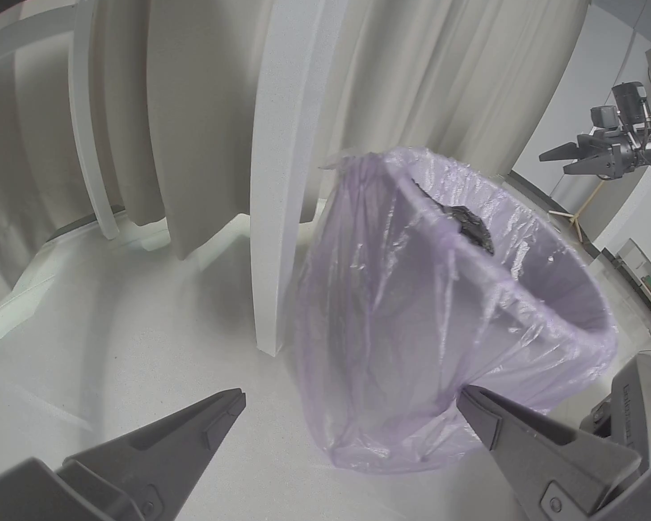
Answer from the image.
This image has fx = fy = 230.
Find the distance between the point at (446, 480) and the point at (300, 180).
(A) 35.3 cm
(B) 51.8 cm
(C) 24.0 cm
(A) 35.3 cm
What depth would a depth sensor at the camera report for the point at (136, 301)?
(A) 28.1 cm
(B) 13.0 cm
(A) 28.1 cm
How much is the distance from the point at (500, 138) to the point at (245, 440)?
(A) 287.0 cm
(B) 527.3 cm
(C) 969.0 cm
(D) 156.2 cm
(D) 156.2 cm
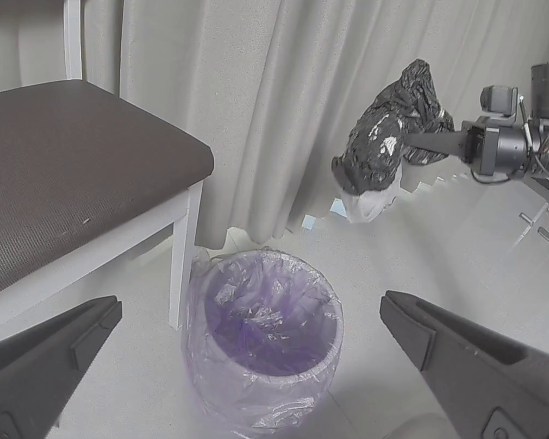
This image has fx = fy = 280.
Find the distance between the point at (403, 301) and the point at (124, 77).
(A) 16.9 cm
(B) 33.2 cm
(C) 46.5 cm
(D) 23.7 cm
(C) 46.5 cm
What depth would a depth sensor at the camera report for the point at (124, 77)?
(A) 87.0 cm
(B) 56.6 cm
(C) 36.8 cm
(C) 36.8 cm
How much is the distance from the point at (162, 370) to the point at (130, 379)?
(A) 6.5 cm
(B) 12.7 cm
(A) 6.5 cm
